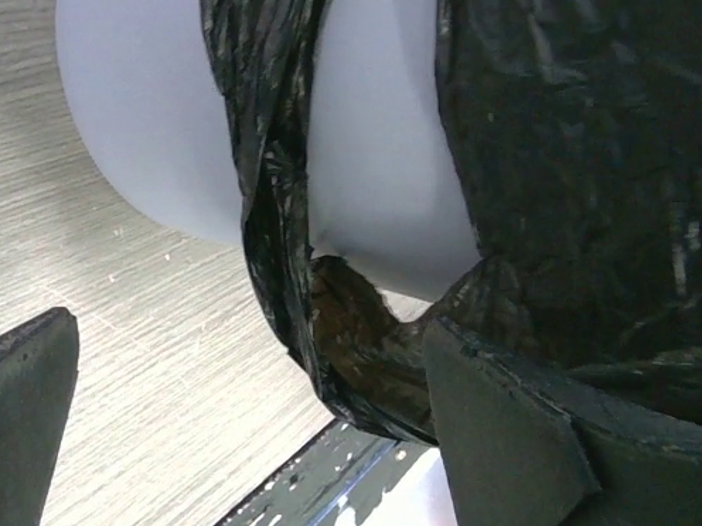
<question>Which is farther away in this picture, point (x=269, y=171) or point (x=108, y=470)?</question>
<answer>Point (x=108, y=470).</answer>
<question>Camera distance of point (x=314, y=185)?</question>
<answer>164 millimeters.</answer>
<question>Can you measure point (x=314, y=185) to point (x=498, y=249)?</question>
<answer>51 millimeters.</answer>
